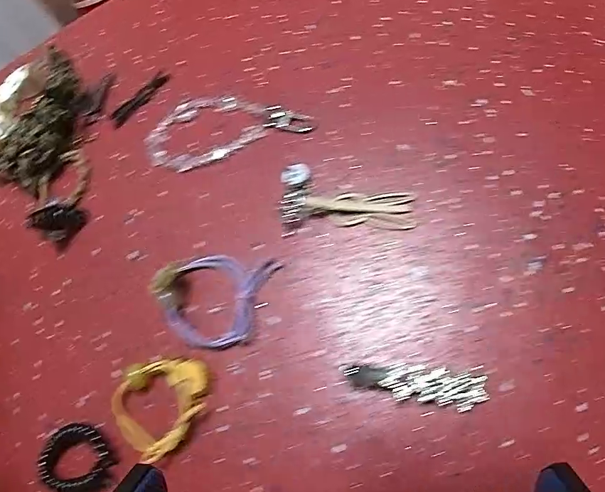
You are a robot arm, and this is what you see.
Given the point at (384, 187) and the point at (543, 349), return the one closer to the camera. point at (543, 349)
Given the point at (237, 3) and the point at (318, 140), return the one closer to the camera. point at (318, 140)
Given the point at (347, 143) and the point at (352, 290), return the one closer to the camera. point at (352, 290)
